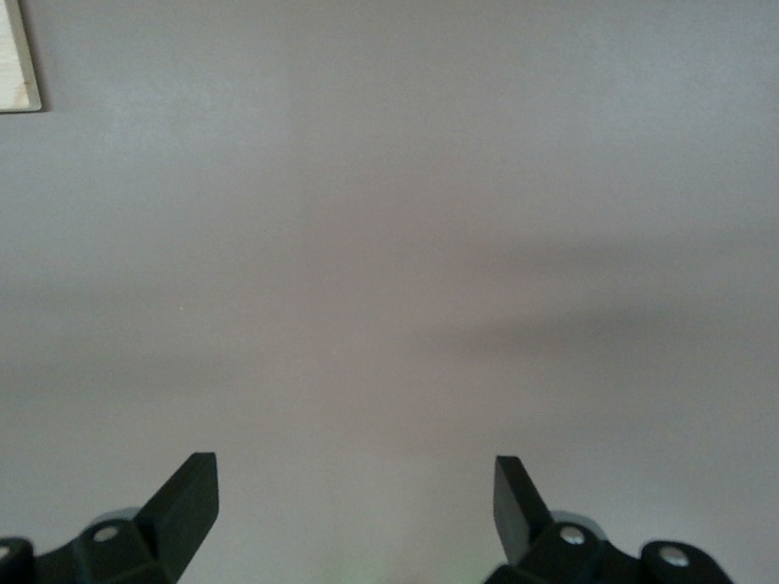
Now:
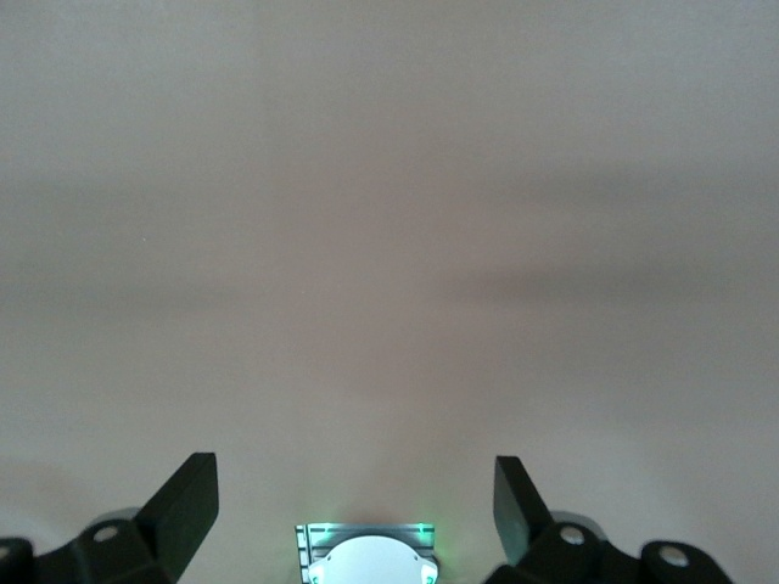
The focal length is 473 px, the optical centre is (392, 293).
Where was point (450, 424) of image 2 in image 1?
[487, 480]
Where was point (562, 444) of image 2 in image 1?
[603, 496]
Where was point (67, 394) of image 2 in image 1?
[96, 472]
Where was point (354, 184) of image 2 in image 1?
[383, 245]
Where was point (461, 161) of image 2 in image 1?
[482, 218]
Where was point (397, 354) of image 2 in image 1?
[430, 410]
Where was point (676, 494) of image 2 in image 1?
[728, 546]
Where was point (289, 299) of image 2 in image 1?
[321, 360]
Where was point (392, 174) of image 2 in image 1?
[418, 234]
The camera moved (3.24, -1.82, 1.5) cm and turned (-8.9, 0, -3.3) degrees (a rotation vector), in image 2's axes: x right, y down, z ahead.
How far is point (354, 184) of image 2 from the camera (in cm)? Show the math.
Match in image 1: (383, 245)
Lens distortion: small
Corrected for the turn = (383, 245) rotated by (8.9, 0, 3.3) degrees = (388, 169)
Parallax in x = 388 - 354 = 34 px
Pixels from centre = 388 - 392 = -4 px
Depth = (focal length * move right - pixels from centre * move ahead) / parallax = (473 * 3.24 - (-4) * 1.5) / 34 = (1532.52 - (-6)) / 34 = 1538.52 / 34 = 45.3 cm
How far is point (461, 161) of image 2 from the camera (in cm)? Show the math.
Match in image 1: (482, 218)
Lens distortion: small
Corrected for the turn = (482, 218) rotated by (8.9, 0, 3.3) degrees = (492, 146)
Parallax in x = 492 - 461 = 31 px
Pixels from centre = 492 - 392 = 100 px
Depth = (focal length * move right - pixels from centre * move ahead) / parallax = (473 * 3.24 - 100 * 1.5) / 31 = (1532.52 - 150) / 31 = 1382.52 / 31 = 44.6 cm
